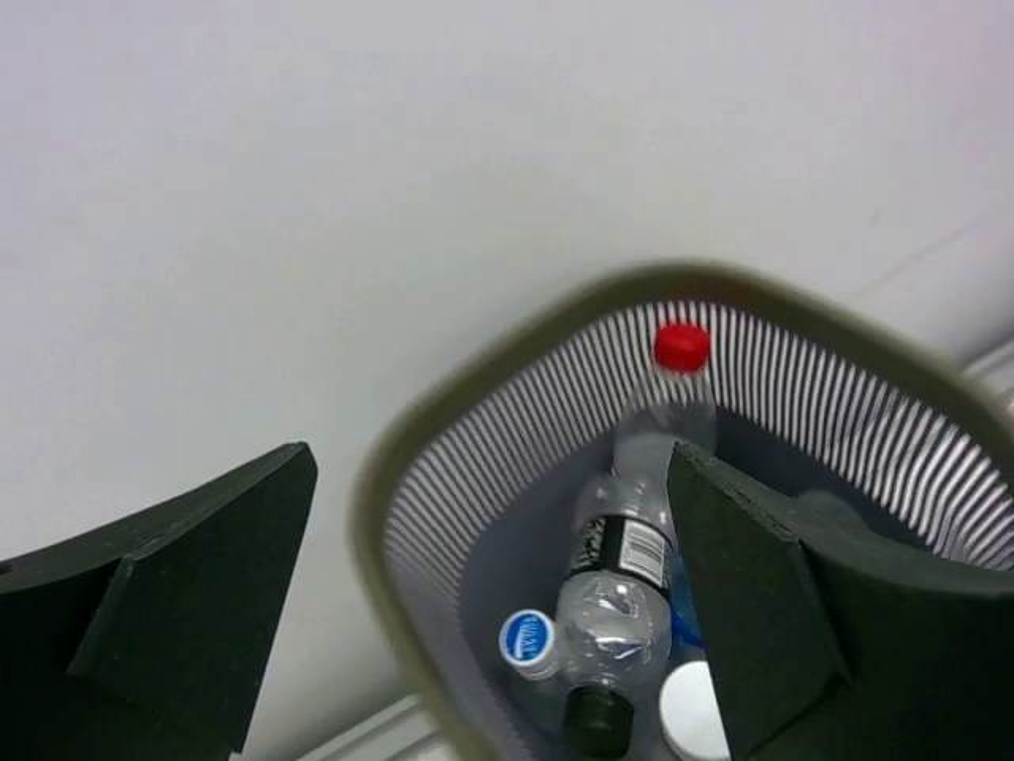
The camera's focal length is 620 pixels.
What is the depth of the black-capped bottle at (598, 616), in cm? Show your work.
Actual size ≈ 5.5 cm
Endpoints: (556, 616), (669, 618)
Apparent size = √((669 − 556)² + (618 − 616)²) = 113 px
Distance from the camera = focal length × actual size / apparent size = 620 × 5.5 / 113 = 30.2 cm
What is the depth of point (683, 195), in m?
0.382
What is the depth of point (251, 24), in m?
0.250
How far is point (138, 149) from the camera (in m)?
0.259
